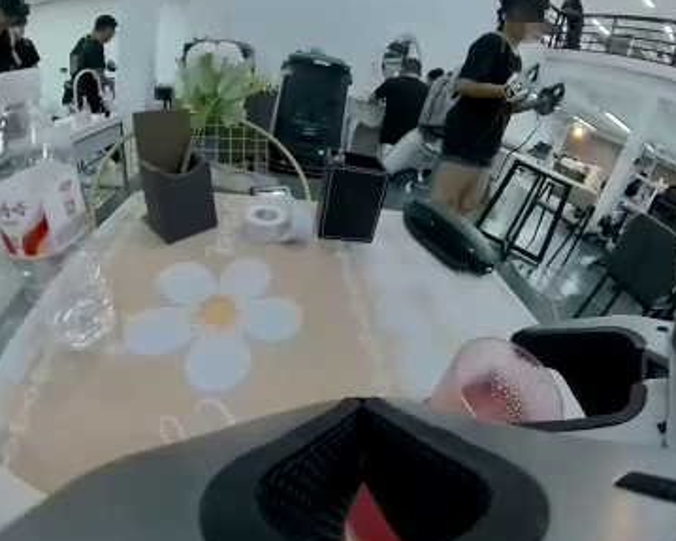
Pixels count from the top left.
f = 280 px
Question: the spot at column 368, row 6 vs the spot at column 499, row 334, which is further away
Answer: The spot at column 368, row 6 is deeper.

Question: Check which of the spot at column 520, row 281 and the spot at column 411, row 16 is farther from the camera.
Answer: The spot at column 411, row 16, I'd say.

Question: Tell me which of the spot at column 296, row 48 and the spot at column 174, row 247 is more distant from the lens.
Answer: The more distant is the spot at column 296, row 48.

